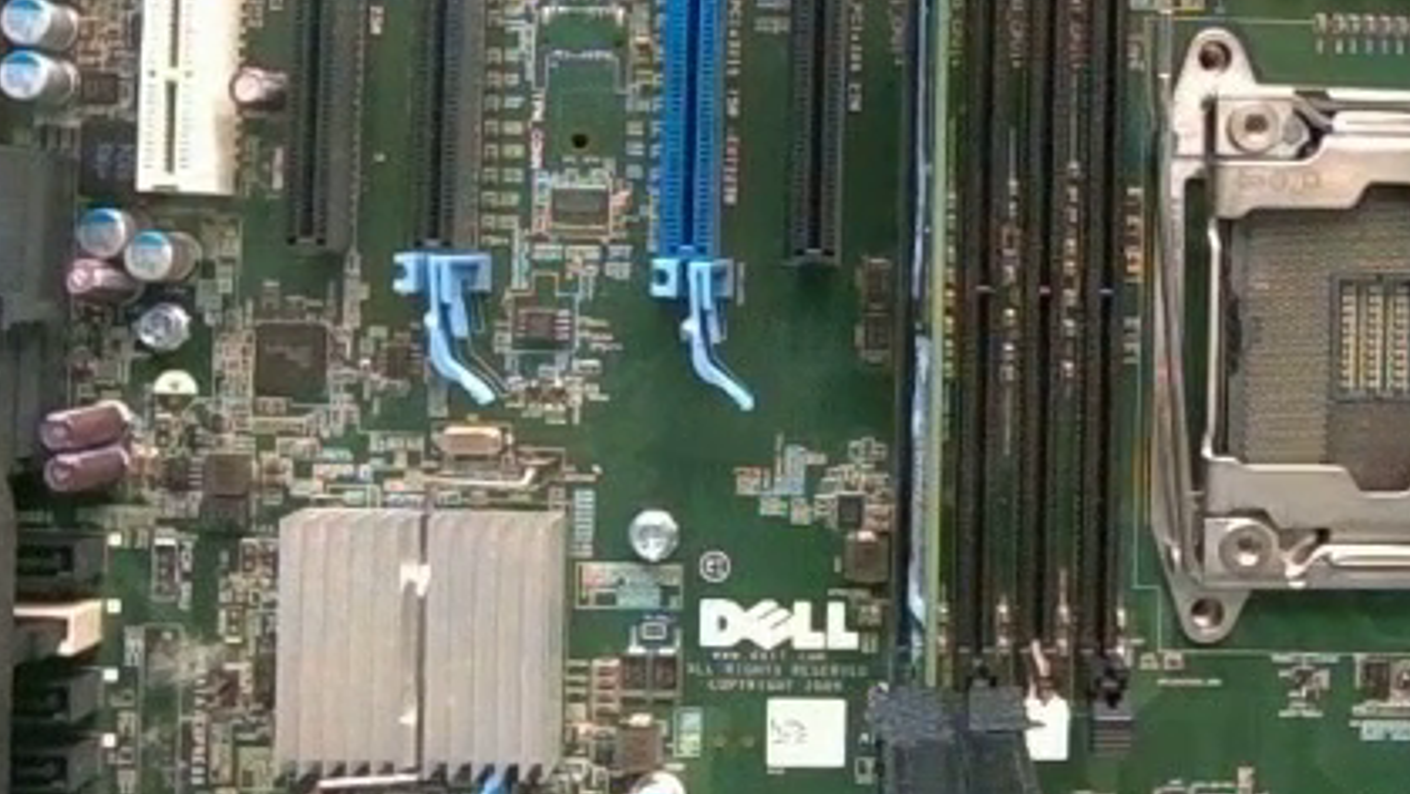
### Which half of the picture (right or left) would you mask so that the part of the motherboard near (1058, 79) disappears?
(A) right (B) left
A

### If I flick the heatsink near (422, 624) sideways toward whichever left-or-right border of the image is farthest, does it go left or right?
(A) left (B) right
B

